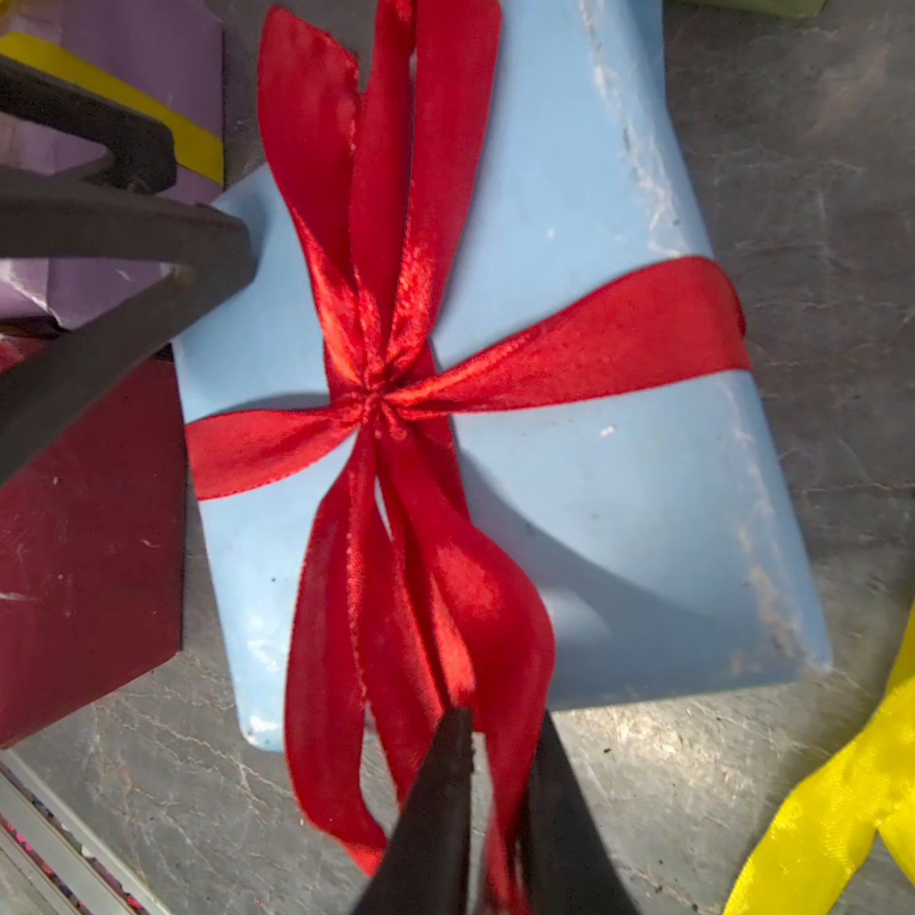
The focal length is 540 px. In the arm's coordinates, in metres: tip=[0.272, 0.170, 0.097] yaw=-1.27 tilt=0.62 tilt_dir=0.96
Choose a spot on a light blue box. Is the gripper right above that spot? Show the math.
Light blue box: pixel (631, 495)
Spot straight below the gripper: (599, 608)
Error right in the image ~ 0.023 m
Error up in the image ~ 0.042 m
Image right, in the arm's axes = (cos(yaw), sin(yaw)) = (cos(-1.27), sin(-1.27)) = (0.296, -0.955)
Image up, in the arm's axes = (-sin(yaw), cos(yaw)) = (0.955, 0.296)
Move = error right * image right + error up * image up = 0.023 * (0.296, -0.955) + 0.042 * (0.955, 0.296) = (0.047, -0.010) m
Target = tip + move = (0.272, 0.170) + (0.047, -0.010) = (0.319, 0.160) m
Distance to move = sqrt(0.047**2 + (-0.010)**2) = 0.048 m
Lined up (within 0.02 m)? 0.048 >= 0.02, so no
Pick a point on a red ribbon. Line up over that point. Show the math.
Red ribbon: pixel (423, 632)
Spot straight below the gripper: (599, 608)
Error right in the image ~ -0.010 m
Error up in the image ~ 0.020 m, after correcting for the viewing angle (in raw pixels, the point is below the landing spot)
Image right, in the arm's axes = (cos(yaw), sin(yaw)) = (cos(-1.27), sin(-1.27)) = (0.296, -0.955)
Image up, in the arm's axes = (-sin(yaw), cos(yaw)) = (0.955, 0.296)
Move = error right * image right + error up * image up = -0.010 * (0.296, -0.955) + 0.020 * (0.955, 0.296) = (0.016, 0.015) m
Target = tip + move = (0.272, 0.170) + (0.016, 0.015) = (0.288, 0.185) m
Distance to move = sqrt(0.016**2 + 0.015**2) = 0.022 m
Lined up before moving (within 0.02 m)? 0.022 >= 0.02, so no
